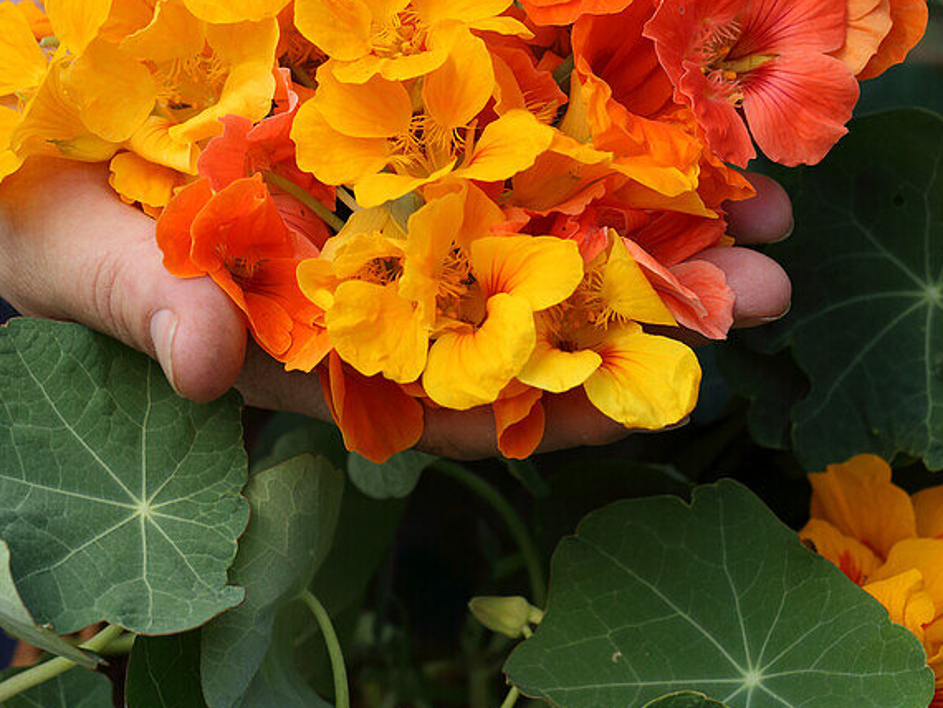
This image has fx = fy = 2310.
Prompt: Check whether the distance from the camera to the orange nasturtium flower near (932, 581) is below 90 cm. Reply YES or NO.
Response: YES

Prompt: How far from the orange nasturtium flower near (932, 581) is the pile of flowers near (449, 38)? Round it.
Response: 13 cm

Prompt: Give the depth of the green leaf near (718, 624) relative to the camera. Round it.
Response: 40 cm

Prompt: I'm checking: the spot at pixel (766, 40) further than 50 cm from the camera? Reply YES or NO.
Response: NO

Prompt: Please tell me the depth of the pile of flowers near (449, 38) as seen from the camera. Round it.
Response: 37 cm

Prompt: From this vantage point, how far off is the spot at pixel (73, 83)? Round it.
Response: 37 cm

Prompt: Camera distance of the spot at pixel (679, 642)? Round it.
Response: 40 cm

